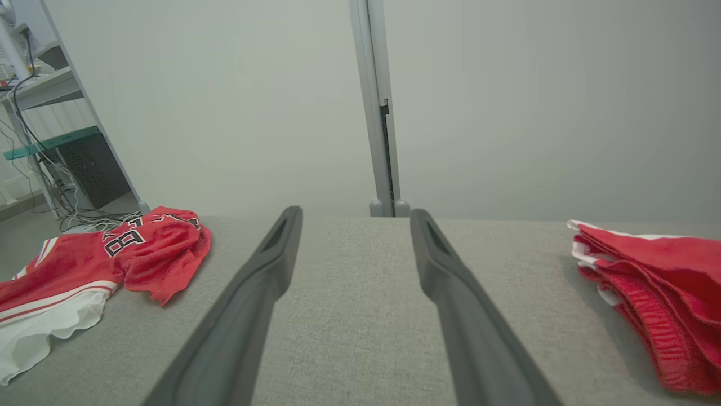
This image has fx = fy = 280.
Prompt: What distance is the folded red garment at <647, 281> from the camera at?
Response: ~0.181 meters

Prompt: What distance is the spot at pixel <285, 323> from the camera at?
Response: ~0.264 meters

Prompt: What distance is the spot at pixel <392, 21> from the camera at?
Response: ~0.553 meters

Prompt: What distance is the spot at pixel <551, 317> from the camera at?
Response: ~0.228 meters

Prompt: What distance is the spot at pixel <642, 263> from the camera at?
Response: ~0.185 meters

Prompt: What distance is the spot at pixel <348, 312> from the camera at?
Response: ~0.265 meters

